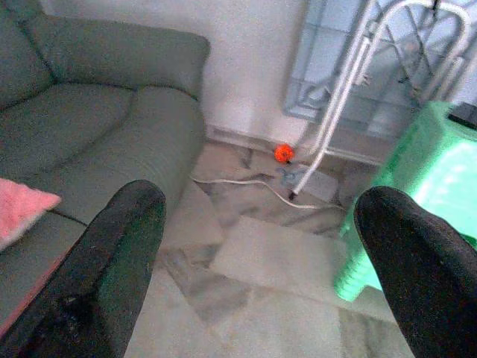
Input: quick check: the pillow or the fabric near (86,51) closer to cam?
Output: pillow
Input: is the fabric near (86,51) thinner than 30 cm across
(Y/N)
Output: Y
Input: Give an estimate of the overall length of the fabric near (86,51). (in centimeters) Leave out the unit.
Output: 48.1
